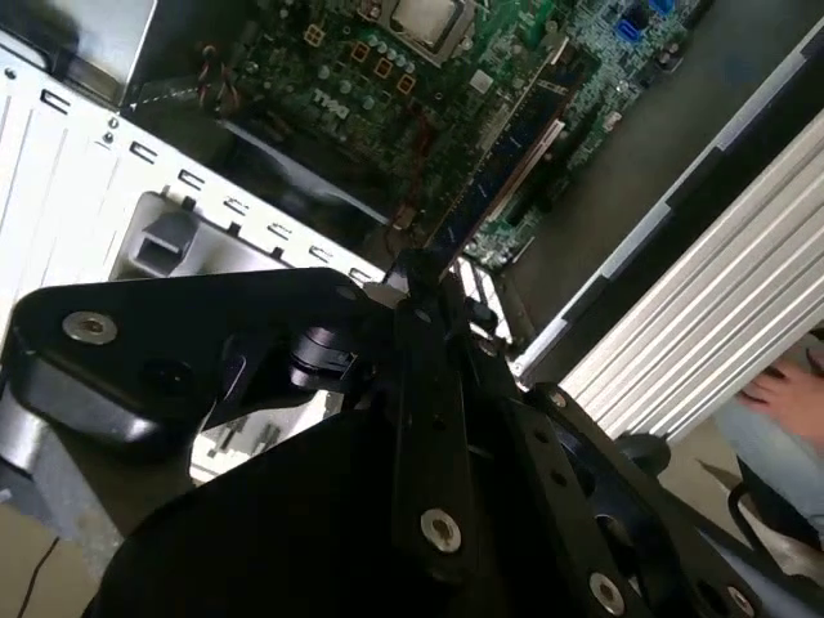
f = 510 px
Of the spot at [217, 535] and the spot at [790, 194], the spot at [790, 194] is lower.
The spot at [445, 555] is 36cm above the table.
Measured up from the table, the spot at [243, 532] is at 36cm.
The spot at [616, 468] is 33cm above the table.
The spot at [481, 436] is 32cm above the table.
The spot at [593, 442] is 32cm above the table.
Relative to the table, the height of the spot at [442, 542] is 36cm.
